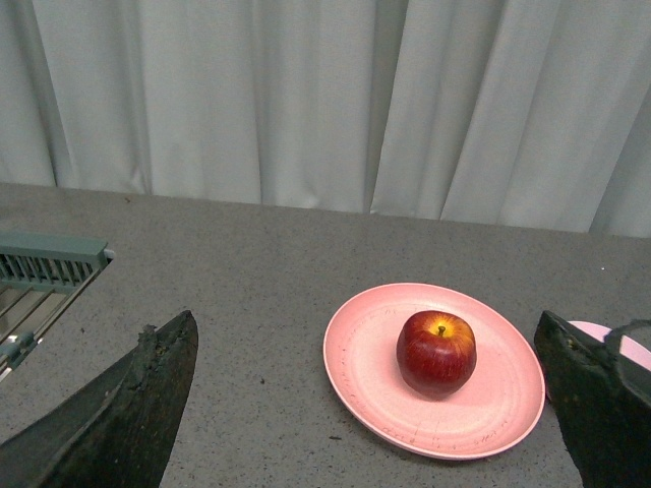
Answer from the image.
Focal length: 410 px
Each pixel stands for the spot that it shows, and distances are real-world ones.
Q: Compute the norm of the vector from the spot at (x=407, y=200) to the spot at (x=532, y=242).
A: Estimated: 22.7 cm.
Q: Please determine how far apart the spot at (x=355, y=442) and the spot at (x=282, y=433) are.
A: approx 6.8 cm
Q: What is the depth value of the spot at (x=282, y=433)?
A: I'd estimate 37.5 cm.
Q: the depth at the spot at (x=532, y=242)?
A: I'd say 70.0 cm.
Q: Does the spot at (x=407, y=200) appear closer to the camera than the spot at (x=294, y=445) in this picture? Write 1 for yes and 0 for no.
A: 0
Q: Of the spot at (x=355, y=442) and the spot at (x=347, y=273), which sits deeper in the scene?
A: The farther one is the spot at (x=347, y=273).
